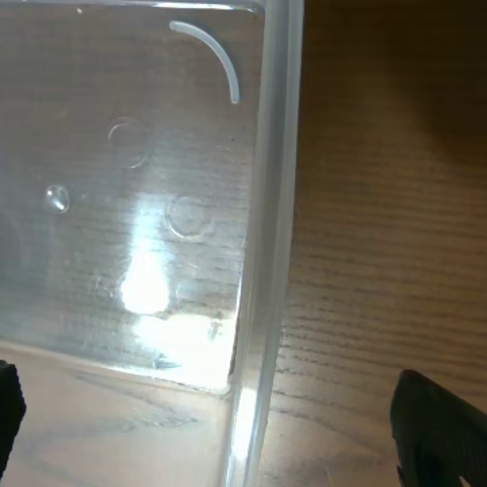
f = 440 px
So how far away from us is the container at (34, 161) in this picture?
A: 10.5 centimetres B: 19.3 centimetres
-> B: 19.3 centimetres
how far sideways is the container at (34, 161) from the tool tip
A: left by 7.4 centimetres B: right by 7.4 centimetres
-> A: left by 7.4 centimetres
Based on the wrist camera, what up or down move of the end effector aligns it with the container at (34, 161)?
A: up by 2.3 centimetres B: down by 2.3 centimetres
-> A: up by 2.3 centimetres
